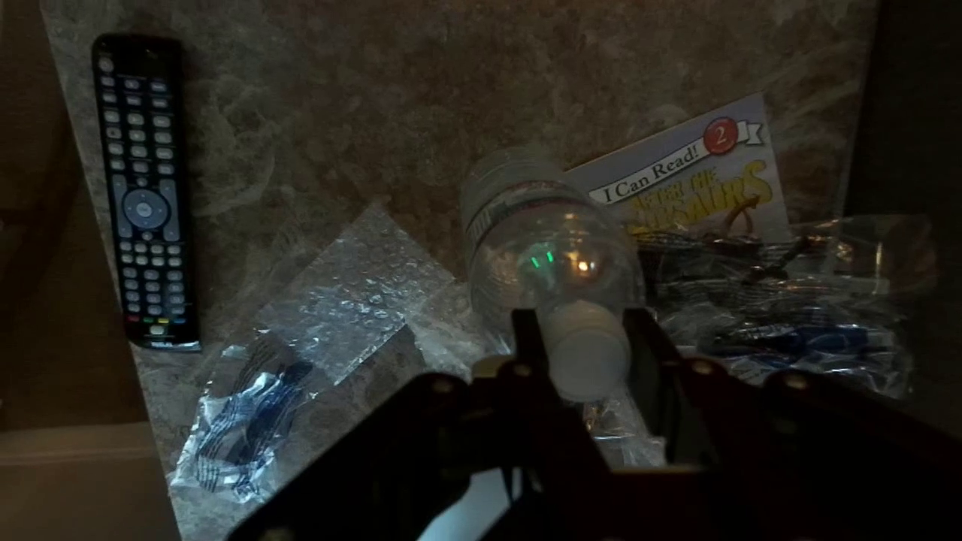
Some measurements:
How wide is the black remote where the fingers would close on it? -> roughly 48 mm
Please tell me how long the black remote is. -> roughly 209 mm
Compare the depth of the little blue packet and the white cap; which is closer to the camera? -> the white cap
Based on this photo, what's the distance between the shiny bag @ (797, 331) and the little blue packet @ (255, 427)? -> roughly 395 mm
